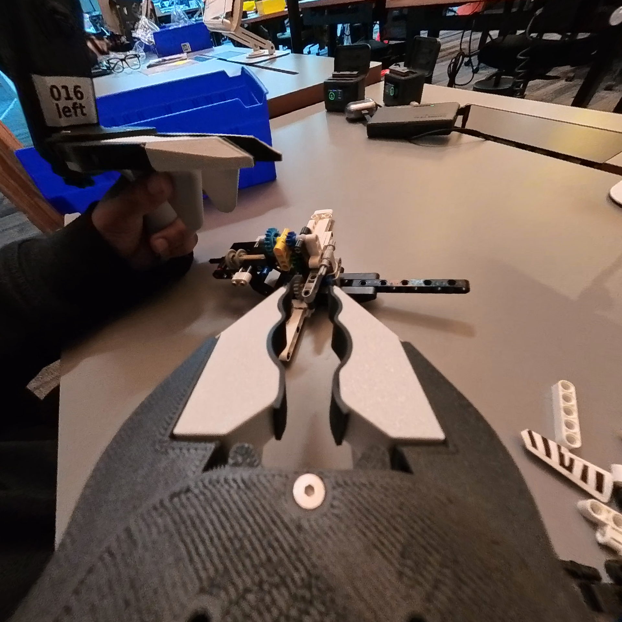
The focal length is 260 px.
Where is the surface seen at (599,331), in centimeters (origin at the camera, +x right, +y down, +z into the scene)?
(20.1, 1.4, 18.2)

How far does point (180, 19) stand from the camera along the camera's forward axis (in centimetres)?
128.8

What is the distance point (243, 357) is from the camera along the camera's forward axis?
0.085 metres

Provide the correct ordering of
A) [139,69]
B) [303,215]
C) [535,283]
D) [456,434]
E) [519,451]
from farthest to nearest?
1. [139,69]
2. [303,215]
3. [535,283]
4. [519,451]
5. [456,434]

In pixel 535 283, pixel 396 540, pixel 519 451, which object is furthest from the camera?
pixel 535 283

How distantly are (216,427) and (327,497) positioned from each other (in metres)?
0.032

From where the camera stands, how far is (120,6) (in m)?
1.744

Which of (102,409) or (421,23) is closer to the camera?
(102,409)

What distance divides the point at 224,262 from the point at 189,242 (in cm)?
4.6

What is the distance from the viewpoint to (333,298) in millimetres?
122

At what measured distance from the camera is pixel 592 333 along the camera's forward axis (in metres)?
0.182

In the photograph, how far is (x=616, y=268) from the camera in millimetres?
213

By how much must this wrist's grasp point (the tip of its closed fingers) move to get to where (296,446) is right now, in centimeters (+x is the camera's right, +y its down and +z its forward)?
(-0.9, 9.8, 0.8)

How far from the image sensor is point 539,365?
0.569 ft

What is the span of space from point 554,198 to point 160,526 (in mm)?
403

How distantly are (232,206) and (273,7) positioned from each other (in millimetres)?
4379

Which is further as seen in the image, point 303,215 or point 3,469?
point 303,215

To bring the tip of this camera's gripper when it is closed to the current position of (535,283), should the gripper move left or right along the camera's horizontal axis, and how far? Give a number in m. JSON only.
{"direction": "right", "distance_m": 0.184}

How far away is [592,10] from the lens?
42.20 inches

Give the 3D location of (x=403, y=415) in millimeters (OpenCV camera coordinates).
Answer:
(24, 27, 68)

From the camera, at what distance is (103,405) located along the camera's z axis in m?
0.194

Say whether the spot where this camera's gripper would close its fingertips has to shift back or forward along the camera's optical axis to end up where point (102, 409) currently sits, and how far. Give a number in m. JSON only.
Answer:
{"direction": "forward", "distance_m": 0.040}

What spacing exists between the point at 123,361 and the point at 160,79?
3.783 feet

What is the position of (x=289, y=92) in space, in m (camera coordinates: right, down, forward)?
(-0.048, -0.482, 0.575)

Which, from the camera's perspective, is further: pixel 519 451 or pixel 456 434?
pixel 519 451

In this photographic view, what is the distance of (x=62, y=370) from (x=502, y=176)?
0.500 meters

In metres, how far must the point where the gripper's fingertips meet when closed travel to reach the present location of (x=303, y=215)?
0.197
